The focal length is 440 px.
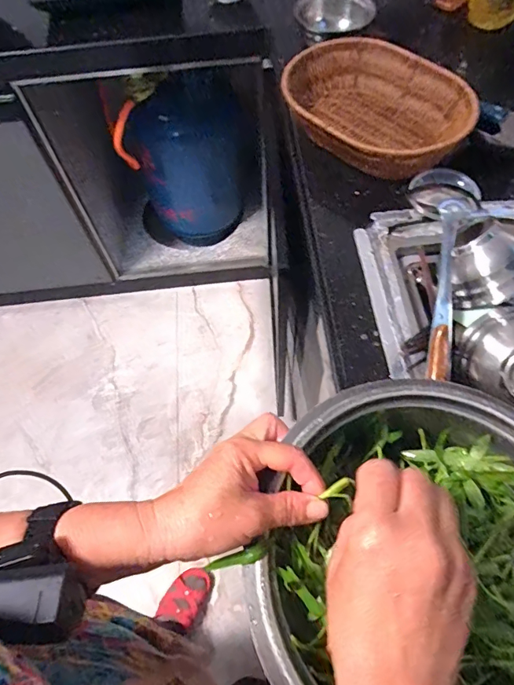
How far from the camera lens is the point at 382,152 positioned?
0.556 meters

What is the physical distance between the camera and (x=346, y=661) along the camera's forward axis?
0.686 ft

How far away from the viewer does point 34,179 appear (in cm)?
115.6

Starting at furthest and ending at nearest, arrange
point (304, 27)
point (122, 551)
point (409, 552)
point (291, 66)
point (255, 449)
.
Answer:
point (304, 27) > point (291, 66) > point (255, 449) > point (122, 551) > point (409, 552)

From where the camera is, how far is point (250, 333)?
4.576 feet

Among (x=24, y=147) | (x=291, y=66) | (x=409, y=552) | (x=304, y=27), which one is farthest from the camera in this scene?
(x=24, y=147)

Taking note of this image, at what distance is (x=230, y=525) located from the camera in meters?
0.265

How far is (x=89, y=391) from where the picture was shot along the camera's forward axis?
1342 millimetres

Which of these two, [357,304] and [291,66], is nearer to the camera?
[357,304]

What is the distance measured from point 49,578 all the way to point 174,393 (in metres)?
1.077

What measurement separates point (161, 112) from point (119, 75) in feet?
0.617

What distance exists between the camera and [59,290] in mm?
1451

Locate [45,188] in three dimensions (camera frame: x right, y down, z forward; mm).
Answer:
(-569, -415, 1189)

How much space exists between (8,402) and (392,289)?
48.46 inches

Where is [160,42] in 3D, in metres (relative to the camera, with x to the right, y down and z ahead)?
(-0.180, -0.559, 0.821)

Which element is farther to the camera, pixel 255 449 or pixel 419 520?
pixel 255 449

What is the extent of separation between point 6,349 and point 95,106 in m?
0.788

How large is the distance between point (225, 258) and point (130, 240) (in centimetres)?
34.6

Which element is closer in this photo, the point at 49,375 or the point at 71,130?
the point at 71,130

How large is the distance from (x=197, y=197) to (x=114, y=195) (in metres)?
0.256

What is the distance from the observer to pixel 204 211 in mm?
1447

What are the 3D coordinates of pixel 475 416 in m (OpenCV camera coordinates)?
(0.169, 0.057, 0.340)

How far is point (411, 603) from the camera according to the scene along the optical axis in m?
0.203
